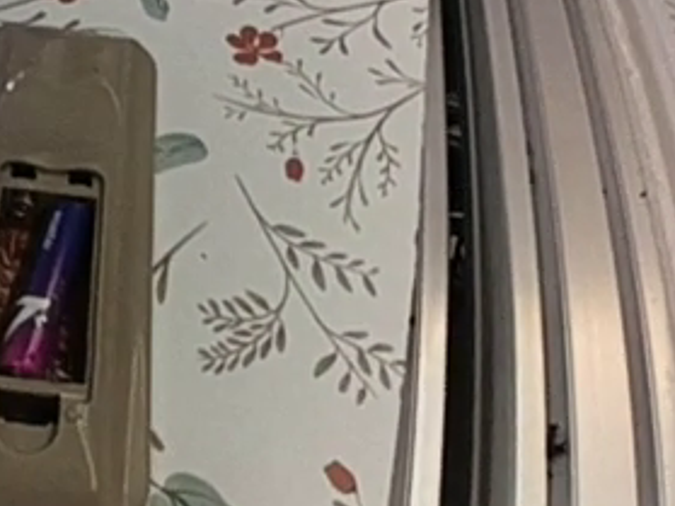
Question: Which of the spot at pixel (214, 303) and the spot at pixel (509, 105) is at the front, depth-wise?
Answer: The spot at pixel (214, 303) is in front.

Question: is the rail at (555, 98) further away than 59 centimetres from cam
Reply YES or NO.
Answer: NO

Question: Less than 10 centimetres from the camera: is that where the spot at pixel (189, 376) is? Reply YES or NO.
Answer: NO

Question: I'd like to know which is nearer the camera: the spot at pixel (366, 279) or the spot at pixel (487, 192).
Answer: Closer: the spot at pixel (366, 279)

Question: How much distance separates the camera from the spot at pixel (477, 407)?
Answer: It's 21.5 centimetres away.

